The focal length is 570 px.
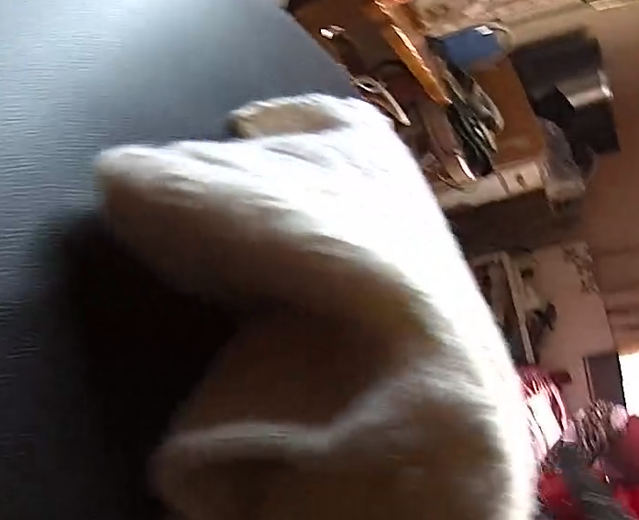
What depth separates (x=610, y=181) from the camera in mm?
2267

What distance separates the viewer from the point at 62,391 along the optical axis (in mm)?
151

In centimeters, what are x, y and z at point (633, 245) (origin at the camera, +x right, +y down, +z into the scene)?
(137.8, -15.9, 222.6)

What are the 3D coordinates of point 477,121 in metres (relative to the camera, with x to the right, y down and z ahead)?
(0.453, -0.413, 1.553)

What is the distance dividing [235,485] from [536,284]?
92.95 inches

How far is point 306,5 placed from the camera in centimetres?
100.1

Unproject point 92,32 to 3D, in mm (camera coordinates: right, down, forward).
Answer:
(-93, -108, 225)

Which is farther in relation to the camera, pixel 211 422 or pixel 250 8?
pixel 250 8

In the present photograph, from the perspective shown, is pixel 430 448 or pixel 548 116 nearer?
pixel 430 448

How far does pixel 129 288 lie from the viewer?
19.1 cm

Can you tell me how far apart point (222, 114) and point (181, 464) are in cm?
19.9

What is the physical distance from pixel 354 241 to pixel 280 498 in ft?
0.259

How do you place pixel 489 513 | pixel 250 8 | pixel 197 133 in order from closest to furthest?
pixel 489 513, pixel 197 133, pixel 250 8

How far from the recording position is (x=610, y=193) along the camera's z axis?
7.440 ft

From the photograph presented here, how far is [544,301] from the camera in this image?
2.306 meters

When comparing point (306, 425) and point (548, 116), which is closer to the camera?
point (306, 425)

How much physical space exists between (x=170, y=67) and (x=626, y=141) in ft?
8.159

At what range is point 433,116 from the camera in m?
1.466

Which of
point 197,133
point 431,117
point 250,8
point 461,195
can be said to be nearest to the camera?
point 197,133

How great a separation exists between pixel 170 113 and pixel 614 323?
242.9 cm

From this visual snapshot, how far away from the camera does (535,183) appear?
1933mm

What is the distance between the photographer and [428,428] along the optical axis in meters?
0.145

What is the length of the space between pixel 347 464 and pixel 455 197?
6.172 feet
